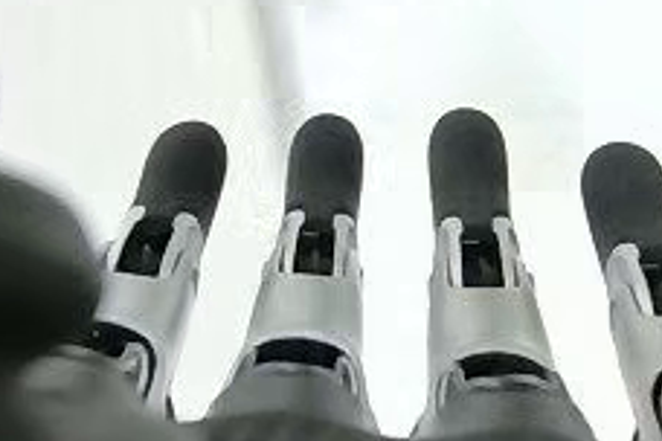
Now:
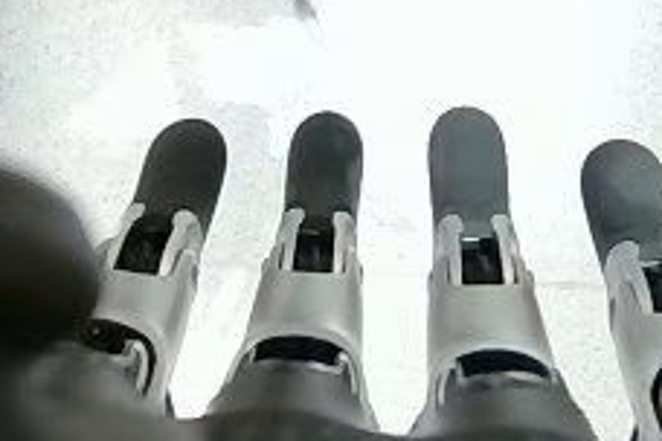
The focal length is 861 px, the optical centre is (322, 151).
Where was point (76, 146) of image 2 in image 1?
[336, 15]
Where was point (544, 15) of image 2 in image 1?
out of view
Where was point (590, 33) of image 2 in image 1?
out of view
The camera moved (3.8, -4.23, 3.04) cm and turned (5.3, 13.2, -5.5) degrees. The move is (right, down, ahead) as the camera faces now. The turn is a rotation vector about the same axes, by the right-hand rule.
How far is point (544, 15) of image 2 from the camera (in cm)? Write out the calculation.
Match in image 1: out of view, so can't triangulate
Depth ≈ 53.2 cm
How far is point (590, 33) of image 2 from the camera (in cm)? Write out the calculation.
Match in image 1: out of view, so can't triangulate
Depth ≈ 53.2 cm
